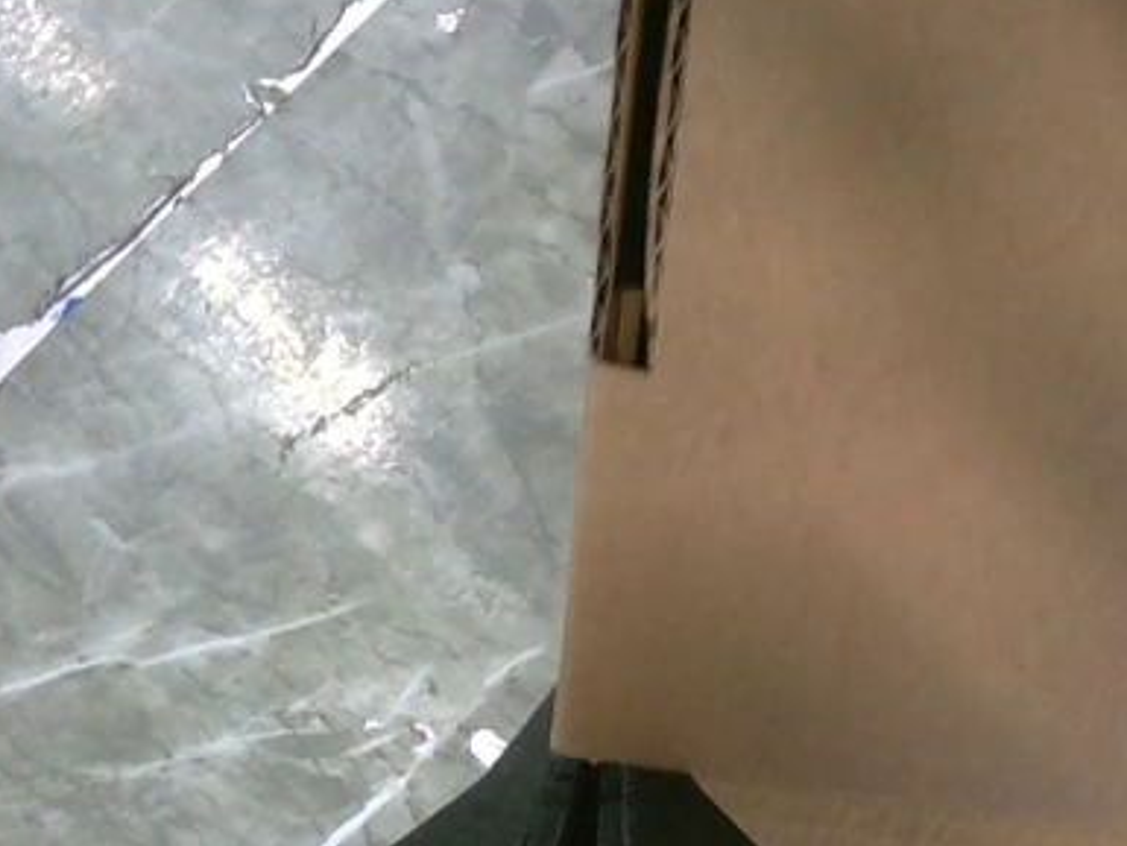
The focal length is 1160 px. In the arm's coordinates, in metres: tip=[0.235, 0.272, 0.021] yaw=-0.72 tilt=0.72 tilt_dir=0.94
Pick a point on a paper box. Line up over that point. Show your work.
Paper box: pixel (1061, 364)
Going straight down, the gripper lands at: (610, 686)
Error right in the image: about 0.043 m
Error up in the image: about 0.044 m
Image right, in the arm's axes = (cos(yaw), sin(yaw)) = (cos(-0.72), sin(-0.72)) = (0.752, -0.659)
Image up, in the arm's axes = (-sin(yaw), cos(yaw)) = (0.659, 0.752)
Move = error right * image right + error up * image up = 0.043 * (0.752, -0.659) + 0.044 * (0.659, 0.752) = (0.061, 0.005) m
Target = tip + move = (0.235, 0.272) + (0.061, 0.005) = (0.296, 0.277) m
Distance to move = sqrt(0.061^2 + 0.005^2) = 0.061 m
Lined up before moving (within 0.02 m)? 0.061 >= 0.02, so no
